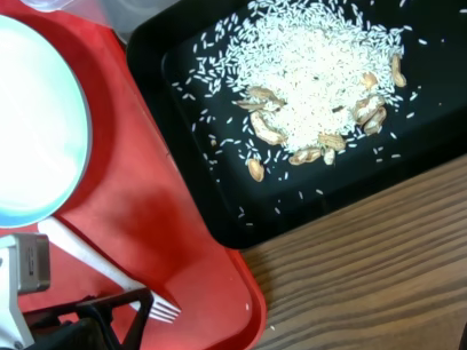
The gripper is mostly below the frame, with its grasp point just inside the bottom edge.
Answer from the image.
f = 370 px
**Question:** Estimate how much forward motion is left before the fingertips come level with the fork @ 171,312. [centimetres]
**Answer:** 20.3

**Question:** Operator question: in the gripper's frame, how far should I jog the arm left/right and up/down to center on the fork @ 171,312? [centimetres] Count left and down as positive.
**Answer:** [10.5, 17.1]

